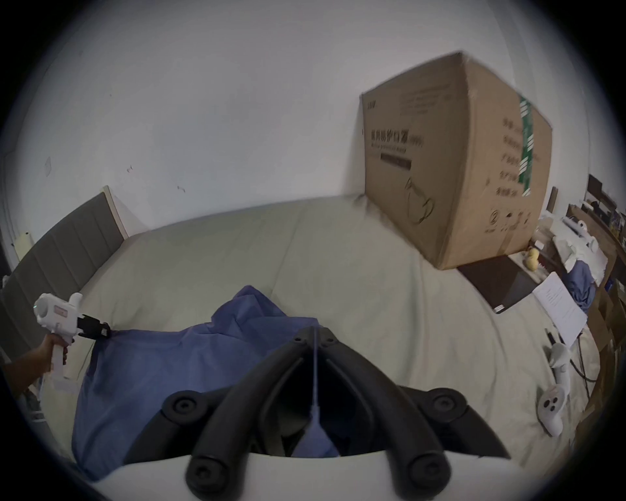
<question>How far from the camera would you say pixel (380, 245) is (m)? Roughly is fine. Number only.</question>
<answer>0.48</answer>
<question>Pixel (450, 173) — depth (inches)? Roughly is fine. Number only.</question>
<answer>12</answer>
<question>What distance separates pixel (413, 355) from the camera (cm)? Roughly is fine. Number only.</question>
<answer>23</answer>
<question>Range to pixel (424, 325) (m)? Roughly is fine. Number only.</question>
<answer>0.27</answer>
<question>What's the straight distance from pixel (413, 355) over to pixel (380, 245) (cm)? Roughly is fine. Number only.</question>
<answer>31</answer>
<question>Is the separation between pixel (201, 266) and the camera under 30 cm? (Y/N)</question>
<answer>N</answer>
